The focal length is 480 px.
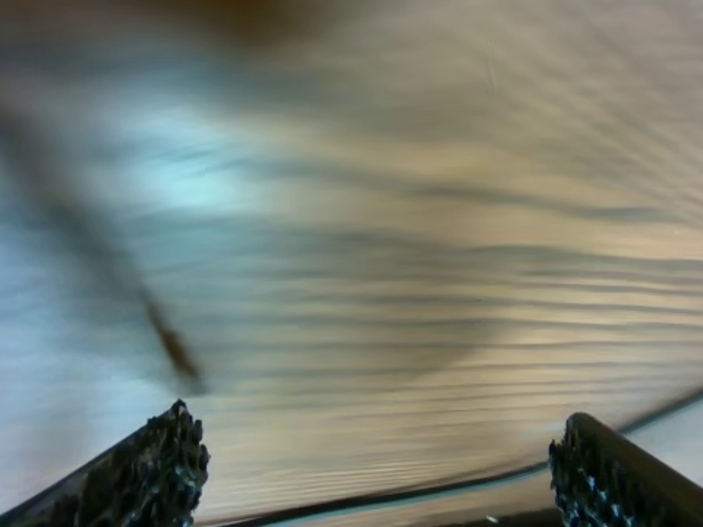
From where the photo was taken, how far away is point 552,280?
108 mm

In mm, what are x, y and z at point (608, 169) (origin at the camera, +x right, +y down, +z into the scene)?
(48, -18, 85)

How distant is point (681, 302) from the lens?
133 millimetres

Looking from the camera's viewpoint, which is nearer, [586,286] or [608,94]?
[608,94]

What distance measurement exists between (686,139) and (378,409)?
9.9cm

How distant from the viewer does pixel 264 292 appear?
3.47 inches

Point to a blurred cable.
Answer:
(407, 495)

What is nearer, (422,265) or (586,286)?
(422,265)

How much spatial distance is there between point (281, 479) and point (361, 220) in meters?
0.107

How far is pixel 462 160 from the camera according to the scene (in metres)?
0.076

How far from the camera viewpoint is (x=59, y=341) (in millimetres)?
85

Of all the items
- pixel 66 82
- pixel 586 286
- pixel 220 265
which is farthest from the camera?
pixel 586 286

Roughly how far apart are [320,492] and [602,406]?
0.113 meters

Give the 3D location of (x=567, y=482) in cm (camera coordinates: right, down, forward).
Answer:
(4.2, 4.3, 8.9)

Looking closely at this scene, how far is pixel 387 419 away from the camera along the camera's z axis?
0.141 metres

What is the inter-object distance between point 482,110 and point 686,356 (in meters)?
0.152

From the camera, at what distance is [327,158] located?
0.070m

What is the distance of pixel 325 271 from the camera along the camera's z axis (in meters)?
0.088
